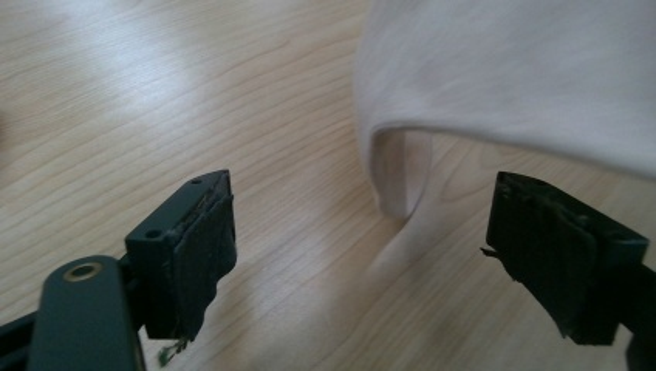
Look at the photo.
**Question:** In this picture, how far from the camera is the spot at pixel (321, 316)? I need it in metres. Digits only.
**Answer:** 0.108

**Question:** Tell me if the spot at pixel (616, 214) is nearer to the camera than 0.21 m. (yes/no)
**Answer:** Yes.

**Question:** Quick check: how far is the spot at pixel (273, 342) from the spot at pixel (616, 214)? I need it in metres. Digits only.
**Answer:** 0.153

